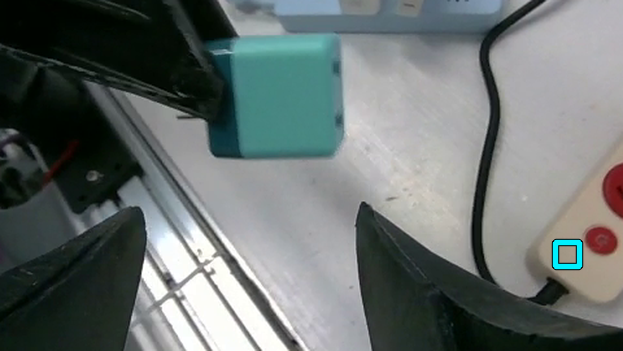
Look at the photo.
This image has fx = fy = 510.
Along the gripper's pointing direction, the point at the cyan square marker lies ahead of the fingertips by 6.0 cm.
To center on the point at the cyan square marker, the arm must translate right.
